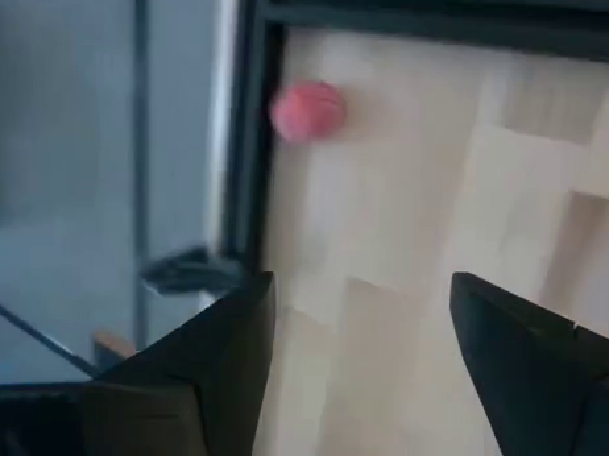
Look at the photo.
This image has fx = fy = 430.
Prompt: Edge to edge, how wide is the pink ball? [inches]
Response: about 1.4 inches

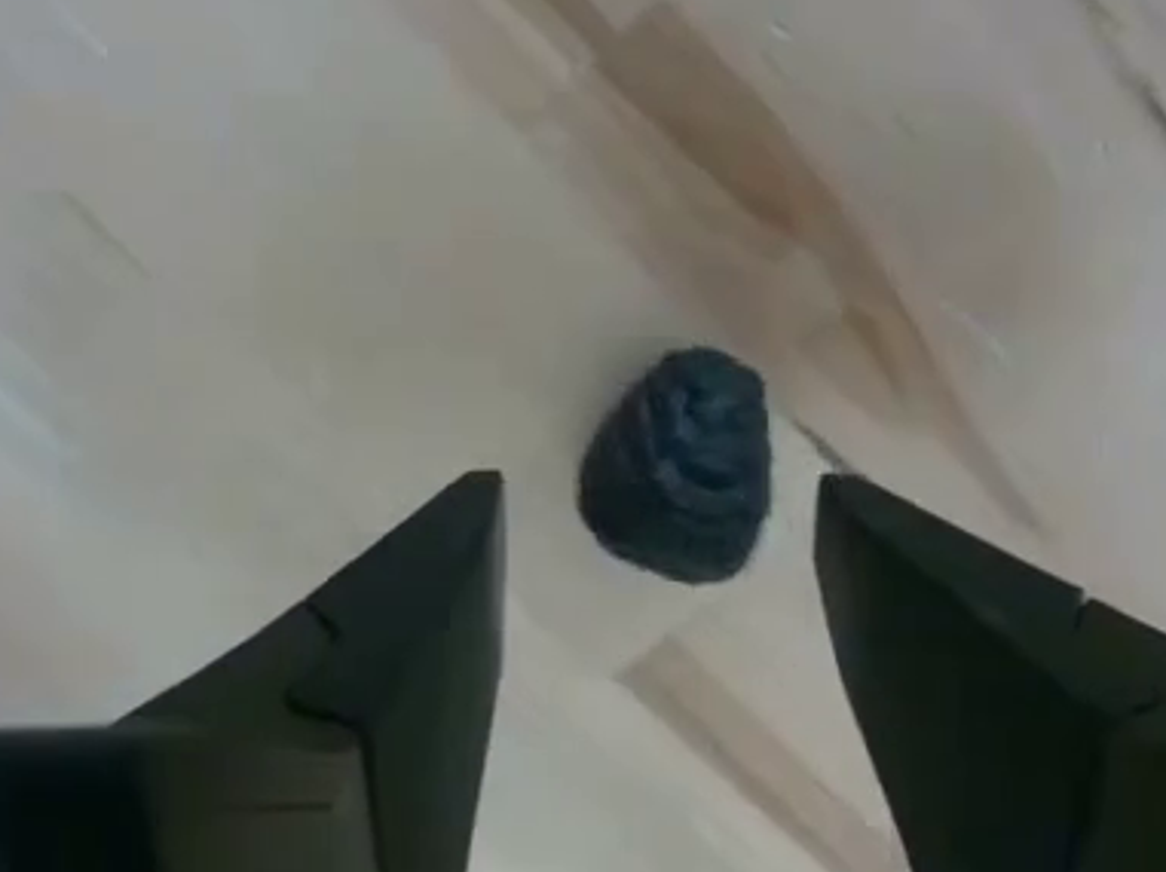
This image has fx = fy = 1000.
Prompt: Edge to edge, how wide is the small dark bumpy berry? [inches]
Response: about 0.9 inches

